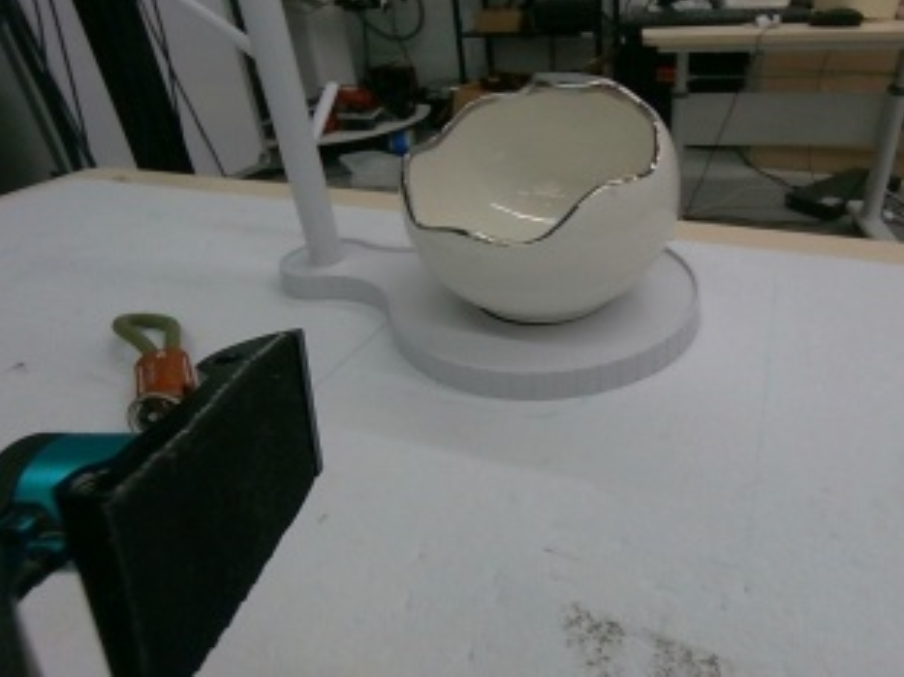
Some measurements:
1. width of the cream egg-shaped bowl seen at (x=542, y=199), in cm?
It's about 12.3cm across.
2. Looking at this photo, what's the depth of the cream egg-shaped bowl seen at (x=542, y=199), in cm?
Maybe 35.8cm.
